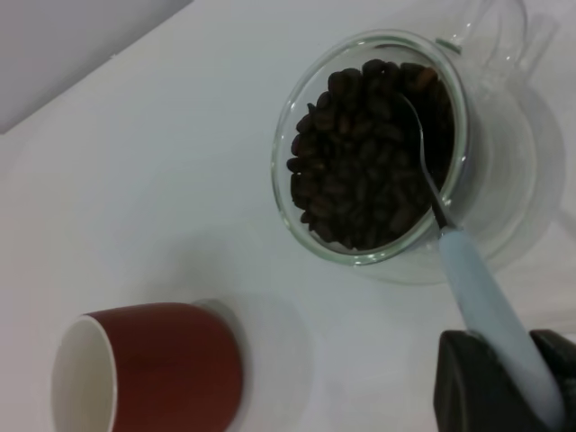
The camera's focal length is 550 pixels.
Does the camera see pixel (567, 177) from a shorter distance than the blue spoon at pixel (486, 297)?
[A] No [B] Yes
[A]
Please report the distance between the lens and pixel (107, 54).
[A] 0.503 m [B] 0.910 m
[A]
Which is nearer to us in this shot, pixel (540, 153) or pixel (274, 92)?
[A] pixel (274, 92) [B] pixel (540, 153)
[B]
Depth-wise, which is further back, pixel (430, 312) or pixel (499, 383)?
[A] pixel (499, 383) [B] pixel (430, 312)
[B]
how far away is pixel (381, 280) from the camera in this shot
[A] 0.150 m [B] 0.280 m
[B]
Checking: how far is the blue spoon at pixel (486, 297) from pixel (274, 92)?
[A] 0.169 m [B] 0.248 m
[B]
